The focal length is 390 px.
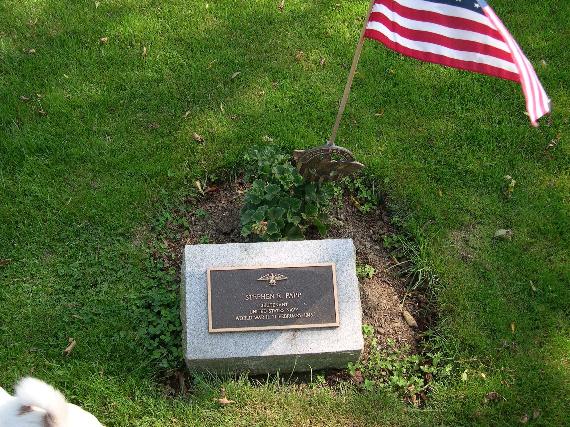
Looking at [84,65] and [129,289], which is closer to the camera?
[129,289]

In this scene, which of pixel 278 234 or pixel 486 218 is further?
pixel 486 218

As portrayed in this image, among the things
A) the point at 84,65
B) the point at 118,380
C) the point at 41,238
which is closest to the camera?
the point at 118,380

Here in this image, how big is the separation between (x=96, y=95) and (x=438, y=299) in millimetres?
3710

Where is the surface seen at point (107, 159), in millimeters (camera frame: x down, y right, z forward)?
(-500, -1643, 3645)

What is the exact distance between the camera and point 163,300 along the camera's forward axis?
3039 millimetres

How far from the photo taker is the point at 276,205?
3.03 m

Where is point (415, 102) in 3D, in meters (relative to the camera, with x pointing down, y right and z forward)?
(-1.14, 1.34, 4.04)

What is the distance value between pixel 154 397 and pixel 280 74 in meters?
3.22

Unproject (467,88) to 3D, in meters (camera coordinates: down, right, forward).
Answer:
(-1.31, 1.91, 4.12)

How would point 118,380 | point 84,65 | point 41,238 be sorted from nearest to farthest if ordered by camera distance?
1. point 118,380
2. point 41,238
3. point 84,65

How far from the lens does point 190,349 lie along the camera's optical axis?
2.54 metres

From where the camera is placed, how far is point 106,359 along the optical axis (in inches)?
112

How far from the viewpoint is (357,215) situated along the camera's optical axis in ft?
11.7

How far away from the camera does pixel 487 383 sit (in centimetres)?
281

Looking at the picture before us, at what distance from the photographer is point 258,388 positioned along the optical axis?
8.95 feet

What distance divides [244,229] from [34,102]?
2672 mm

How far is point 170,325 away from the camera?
291cm

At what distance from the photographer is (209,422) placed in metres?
2.60

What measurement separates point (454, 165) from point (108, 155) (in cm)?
325

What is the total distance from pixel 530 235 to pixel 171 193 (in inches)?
126

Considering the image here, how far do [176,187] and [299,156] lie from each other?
54.7 inches
